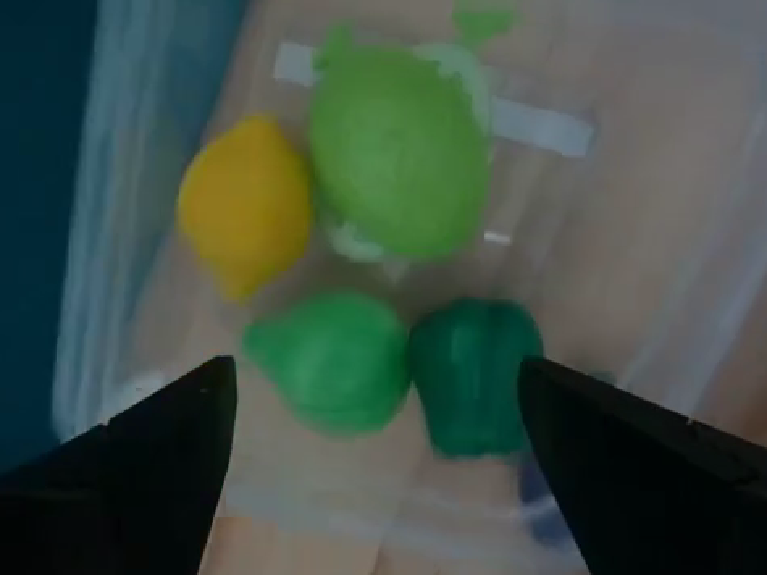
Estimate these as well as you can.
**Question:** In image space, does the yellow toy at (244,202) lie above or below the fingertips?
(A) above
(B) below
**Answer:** (A) above

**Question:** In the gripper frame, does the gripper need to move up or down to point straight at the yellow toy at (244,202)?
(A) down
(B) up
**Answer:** (B) up

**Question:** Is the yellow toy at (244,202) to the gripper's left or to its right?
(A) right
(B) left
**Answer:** (B) left

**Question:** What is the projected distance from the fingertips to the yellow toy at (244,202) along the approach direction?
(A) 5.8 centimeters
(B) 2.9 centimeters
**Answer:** (A) 5.8 centimeters

